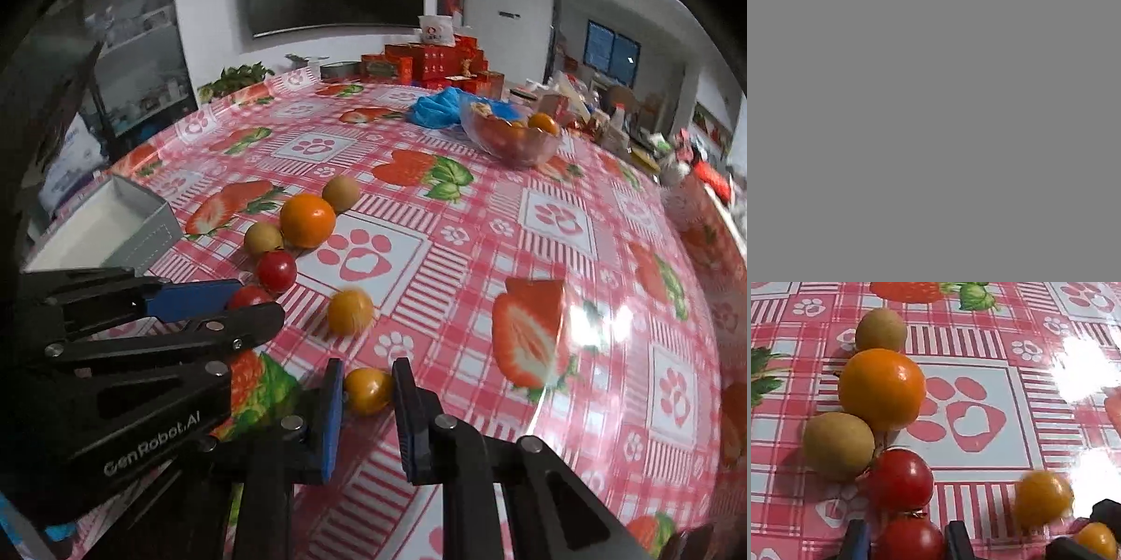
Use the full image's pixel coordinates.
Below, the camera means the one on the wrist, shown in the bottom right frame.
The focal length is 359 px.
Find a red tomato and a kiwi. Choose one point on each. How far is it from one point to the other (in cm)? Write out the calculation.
Red tomato: pixel (899, 479), depth ≈ 12.5 cm
Kiwi: pixel (881, 331), depth ≈ 16.5 cm
Difference across the image ≈ 6.6 cm
Depth difference = 16.5 - 12.5 = 4.0 cm
Total distance = √(difference across the image² + depth difference²) = √(6.6² + 4.0²) = 7.7 cm
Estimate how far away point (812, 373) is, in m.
0.17
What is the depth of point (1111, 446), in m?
0.16
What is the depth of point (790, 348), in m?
0.18
